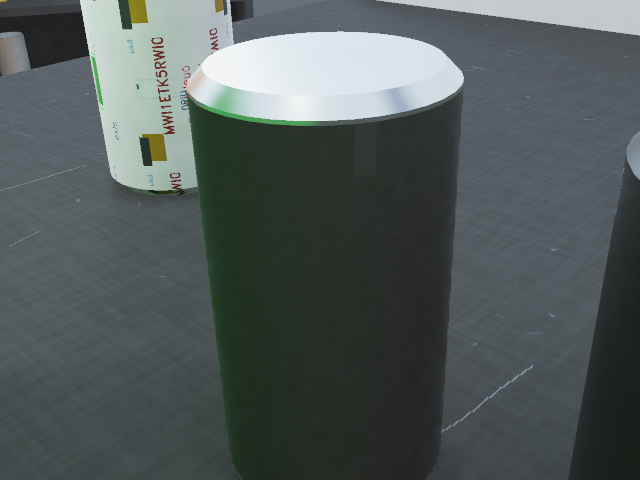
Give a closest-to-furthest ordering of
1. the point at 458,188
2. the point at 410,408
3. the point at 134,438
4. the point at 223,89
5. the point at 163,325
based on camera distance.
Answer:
the point at 223,89, the point at 410,408, the point at 134,438, the point at 163,325, the point at 458,188

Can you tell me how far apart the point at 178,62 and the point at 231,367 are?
0.21 metres

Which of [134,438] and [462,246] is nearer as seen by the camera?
[134,438]

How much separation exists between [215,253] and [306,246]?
0.03 meters

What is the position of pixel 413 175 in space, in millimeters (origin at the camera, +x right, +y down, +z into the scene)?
(20, -14, 160)

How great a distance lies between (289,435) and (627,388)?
0.273ft

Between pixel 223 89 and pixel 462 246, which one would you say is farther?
pixel 462 246

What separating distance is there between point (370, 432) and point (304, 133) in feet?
0.27

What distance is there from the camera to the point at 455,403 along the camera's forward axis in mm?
248

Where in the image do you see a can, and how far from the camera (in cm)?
(329, 248), 16.2 cm

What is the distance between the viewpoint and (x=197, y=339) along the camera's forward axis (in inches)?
11.21

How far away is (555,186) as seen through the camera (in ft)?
1.31

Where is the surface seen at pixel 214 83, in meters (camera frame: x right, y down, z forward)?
(-0.023, -0.034, 0.161)

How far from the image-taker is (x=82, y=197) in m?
0.41

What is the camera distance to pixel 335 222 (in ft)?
0.52

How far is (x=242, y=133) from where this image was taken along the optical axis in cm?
15.5

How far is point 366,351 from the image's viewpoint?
17.7 cm

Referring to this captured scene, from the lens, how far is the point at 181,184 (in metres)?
0.40
